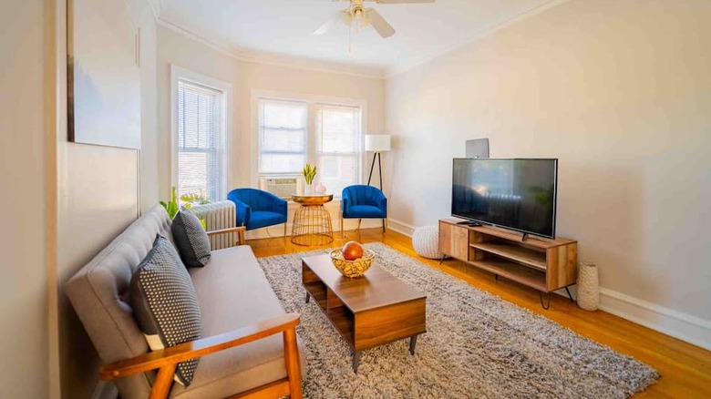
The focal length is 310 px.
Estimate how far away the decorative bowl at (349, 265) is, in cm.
212.5
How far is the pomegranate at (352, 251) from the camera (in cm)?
213.3
